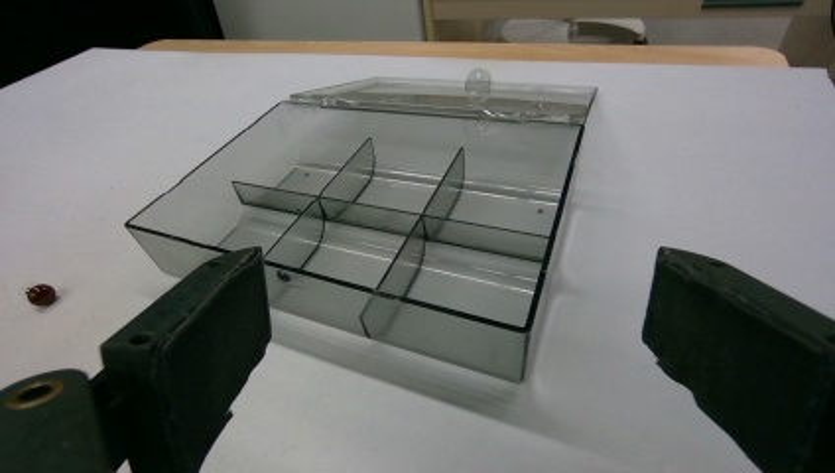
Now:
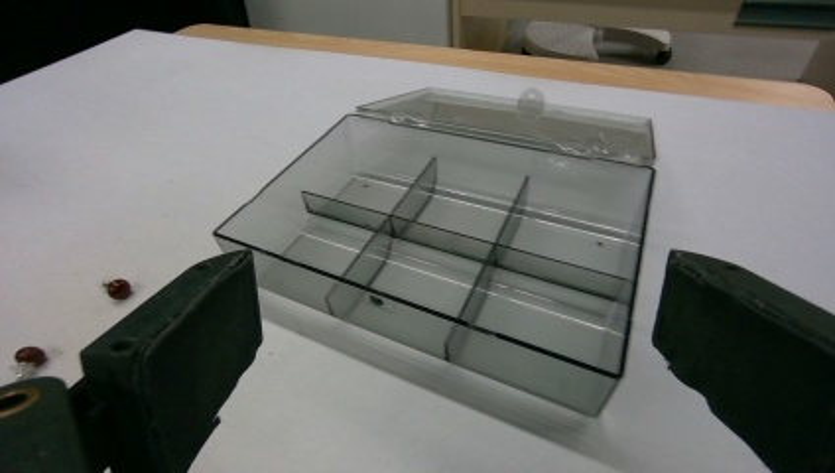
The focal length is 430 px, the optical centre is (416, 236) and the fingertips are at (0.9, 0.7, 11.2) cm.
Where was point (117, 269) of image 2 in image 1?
[42, 275]
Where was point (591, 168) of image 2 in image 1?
[522, 132]
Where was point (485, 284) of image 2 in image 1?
[417, 259]
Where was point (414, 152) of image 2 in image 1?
[352, 136]
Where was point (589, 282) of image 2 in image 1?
[519, 246]
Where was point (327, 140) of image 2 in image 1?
[258, 129]
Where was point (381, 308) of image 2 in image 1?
[294, 286]
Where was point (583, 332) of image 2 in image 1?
[516, 299]
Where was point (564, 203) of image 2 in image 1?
[502, 174]
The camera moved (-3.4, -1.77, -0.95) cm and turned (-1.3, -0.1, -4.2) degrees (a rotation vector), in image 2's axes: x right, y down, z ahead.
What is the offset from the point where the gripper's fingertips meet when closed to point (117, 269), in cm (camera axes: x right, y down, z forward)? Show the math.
Same point in image 1: (42, 275)
Lens distortion: small
Without the rotation = (42, 275) rotated by (1.3, 0.1, 4.2) degrees = (42, 238)
Parallax in x = 42 - 117 = -75 px
Pixels from centre = 42 - 416 = -374 px
Depth = (focal length × move right - pixels from centre × move ahead) / parallax = (430 × (-3.4) - (-374) × (-0.95)) / (-75) = (-1462 - 355.3) / (-75) = -1817.3 / (-75) = 24.2 cm
Right of the camera ≈ -17.0 cm
Down from the camera ≈ 1.9 cm
From the fingertips = (right, down, depth) - fingertips = (-17.0, 1.9, 24.2) - (0.9, 0.7, 11.2) = (-17.9, 1.2, 13.0) cm
If I closed now, would that point be between the fingertips? no
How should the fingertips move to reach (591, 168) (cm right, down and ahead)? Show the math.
Same point in image 1: (522, 132)
Lens distortion: small
Without the rotation = (522, 132) rotated by (1.3, 0.1, 4.2) degrees = (531, 130)
Parallax in x = 531 - 591 = -60 px
Pixels from centre = 531 - 416 = 115 px
Depth = (focal length × move right - pixels from centre × move ahead) / parallax = (430 × (-3.4) - 115 × (-0.95)) / (-60) = (-1462 - (-109.25)) / (-60) = -1352.75 / (-60) = 22.5 cm
Right of the camera = (x - centre x) × depth / focal length = (591 - 416) × 22.5 / 430 = 9.2 cm
Down from the camera = (y - centre y) × depth / focal length = (168 - 236) × 22.5 / 430 = -3.6 cm
From the fingertips = (right, down, depth) - fingertips = (9.2, -3.6, 22.5) - (0.9, 0.7, 11.2) = (8.3, -4.3, 11.3) cm
If I closed now, would that point be between the fingertips? no
